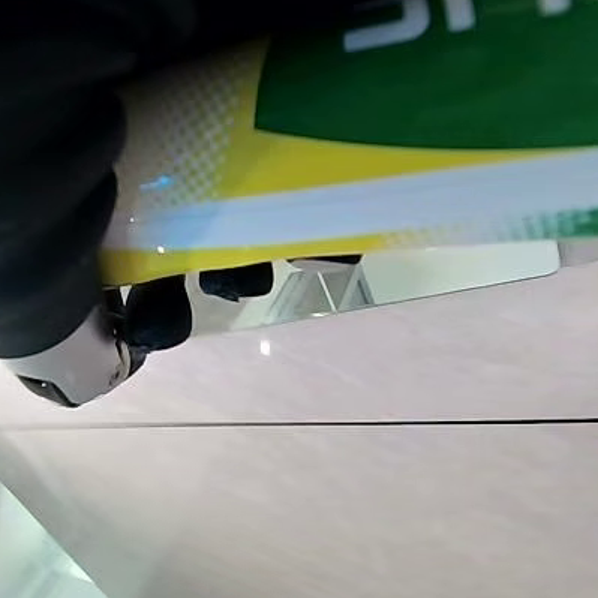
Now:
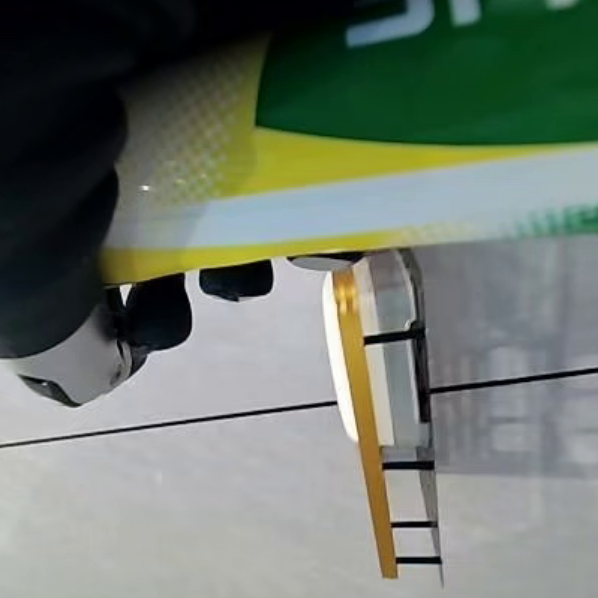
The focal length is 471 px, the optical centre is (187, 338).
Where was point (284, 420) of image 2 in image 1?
[541, 427]
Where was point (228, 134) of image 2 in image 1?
moved
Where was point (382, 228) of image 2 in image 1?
on the gripper
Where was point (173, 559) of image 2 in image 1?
[408, 529]
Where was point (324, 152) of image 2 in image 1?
moved
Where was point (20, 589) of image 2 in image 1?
[262, 536]
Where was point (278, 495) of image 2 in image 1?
[524, 487]
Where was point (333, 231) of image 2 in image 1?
on the gripper
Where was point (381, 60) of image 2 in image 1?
on the gripper
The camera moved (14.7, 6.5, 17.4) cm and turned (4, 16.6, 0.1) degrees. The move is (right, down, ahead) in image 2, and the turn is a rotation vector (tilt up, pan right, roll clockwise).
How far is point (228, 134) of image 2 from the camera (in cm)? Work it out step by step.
Same point in image 1: it moved, so can't triangulate
Depth by eye ≈ 7.5 cm
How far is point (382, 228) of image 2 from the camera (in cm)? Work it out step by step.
Same point in image 1: it moves with the camera, so can't triangulate
Depth by eye ≈ 7.4 cm
